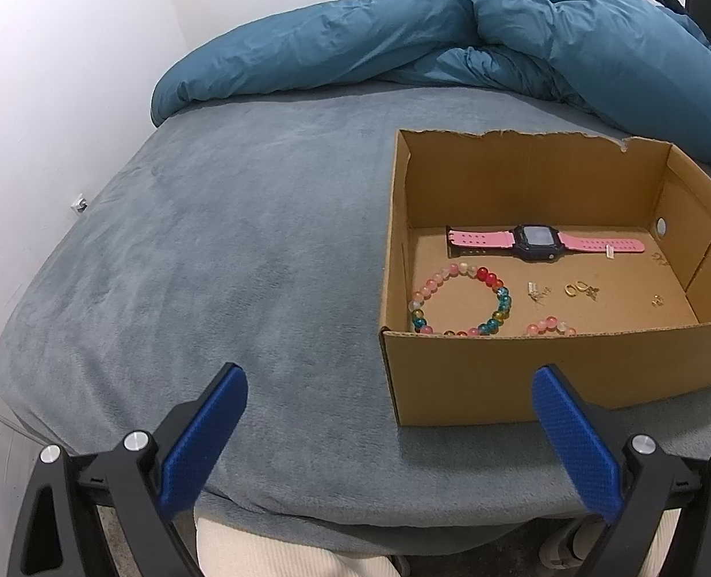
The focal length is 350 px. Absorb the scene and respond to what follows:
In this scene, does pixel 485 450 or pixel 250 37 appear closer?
pixel 485 450

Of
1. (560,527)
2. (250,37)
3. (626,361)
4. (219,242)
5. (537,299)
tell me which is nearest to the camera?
(626,361)

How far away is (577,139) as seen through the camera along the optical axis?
0.831ft

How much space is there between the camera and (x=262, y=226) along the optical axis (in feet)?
1.282

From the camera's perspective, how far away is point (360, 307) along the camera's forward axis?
29.4 cm

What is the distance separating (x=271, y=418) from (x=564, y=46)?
2.039 feet

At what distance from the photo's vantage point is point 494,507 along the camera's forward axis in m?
0.180

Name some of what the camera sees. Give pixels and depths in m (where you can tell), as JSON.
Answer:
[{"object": "grey blanket", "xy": [213, 259], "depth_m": 0.364}, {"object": "smaller pink bead bracelet", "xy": [550, 328]}, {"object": "open cardboard box", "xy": [500, 379], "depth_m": 0.159}, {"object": "multicoloured bead bracelet", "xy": [460, 301]}, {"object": "rumpled blue duvet", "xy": [500, 41], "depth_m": 0.521}, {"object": "pink-strapped watch", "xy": [541, 240], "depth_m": 0.293}]

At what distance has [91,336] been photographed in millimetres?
309

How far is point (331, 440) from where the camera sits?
0.222m

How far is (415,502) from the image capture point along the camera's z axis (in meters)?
0.191

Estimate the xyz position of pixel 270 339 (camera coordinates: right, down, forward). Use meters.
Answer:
(-0.070, 0.042, 0.285)

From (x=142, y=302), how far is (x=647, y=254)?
0.538 m

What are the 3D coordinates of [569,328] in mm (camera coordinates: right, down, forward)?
(169, 33, 244)

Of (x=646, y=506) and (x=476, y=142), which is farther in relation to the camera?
(x=476, y=142)

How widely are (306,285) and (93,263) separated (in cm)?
34.2

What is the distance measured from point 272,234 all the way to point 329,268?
0.091 m

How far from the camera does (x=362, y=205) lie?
38.6 centimetres
